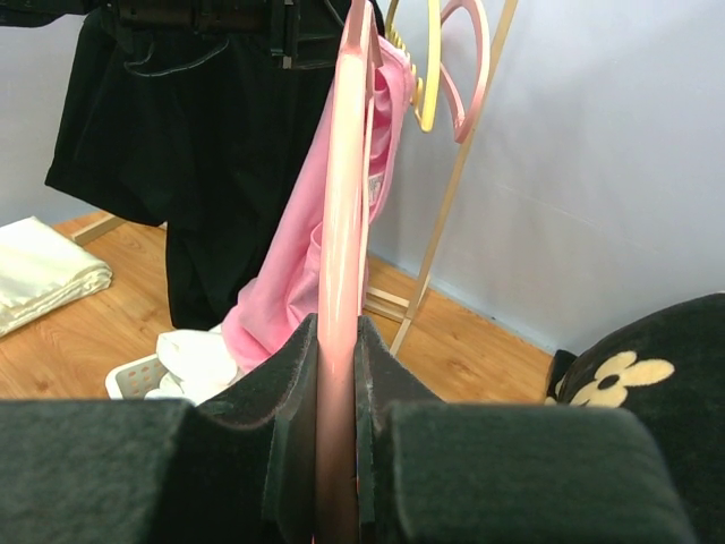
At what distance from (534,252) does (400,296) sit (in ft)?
0.827

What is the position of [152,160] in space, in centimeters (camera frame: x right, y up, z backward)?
(-24.0, 12.6, -50.9)

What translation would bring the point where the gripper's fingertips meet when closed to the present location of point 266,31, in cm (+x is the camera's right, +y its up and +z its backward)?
(-6.7, 20.9, -20.0)

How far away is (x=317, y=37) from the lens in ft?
1.245

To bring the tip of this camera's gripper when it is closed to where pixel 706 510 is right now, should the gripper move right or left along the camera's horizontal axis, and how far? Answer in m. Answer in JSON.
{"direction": "right", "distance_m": 0.229}

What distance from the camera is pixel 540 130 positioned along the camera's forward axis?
2.248 feet

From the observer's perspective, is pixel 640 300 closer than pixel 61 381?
No

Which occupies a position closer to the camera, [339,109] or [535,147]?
[339,109]

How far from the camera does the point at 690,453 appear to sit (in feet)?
1.045

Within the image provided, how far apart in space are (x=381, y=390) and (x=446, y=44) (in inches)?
29.73

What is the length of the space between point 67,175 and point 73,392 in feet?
0.892

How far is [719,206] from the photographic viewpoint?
23.35 inches

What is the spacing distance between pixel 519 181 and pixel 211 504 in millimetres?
766

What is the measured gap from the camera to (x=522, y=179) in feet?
2.396

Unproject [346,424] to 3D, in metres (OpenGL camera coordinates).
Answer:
(-0.003, -0.037, -0.106)

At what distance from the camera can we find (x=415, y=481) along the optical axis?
3.1 cm

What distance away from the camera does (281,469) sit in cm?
6.3

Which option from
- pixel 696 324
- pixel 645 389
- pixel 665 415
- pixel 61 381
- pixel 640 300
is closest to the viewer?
pixel 665 415

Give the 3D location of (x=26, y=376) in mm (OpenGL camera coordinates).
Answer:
(-427, -138, -560)

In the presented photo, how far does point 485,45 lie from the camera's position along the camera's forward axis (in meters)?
0.385

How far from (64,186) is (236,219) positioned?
0.207 metres

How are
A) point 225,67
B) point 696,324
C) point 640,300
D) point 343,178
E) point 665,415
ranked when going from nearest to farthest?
point 343,178 → point 665,415 → point 696,324 → point 225,67 → point 640,300

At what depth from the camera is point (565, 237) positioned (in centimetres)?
72.7

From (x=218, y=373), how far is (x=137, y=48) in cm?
32.0

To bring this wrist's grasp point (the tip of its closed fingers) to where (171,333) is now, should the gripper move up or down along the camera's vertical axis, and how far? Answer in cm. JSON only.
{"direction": "down", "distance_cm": 5.4}

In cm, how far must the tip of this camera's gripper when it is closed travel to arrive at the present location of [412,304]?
60.1

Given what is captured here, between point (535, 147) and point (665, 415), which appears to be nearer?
point (665, 415)
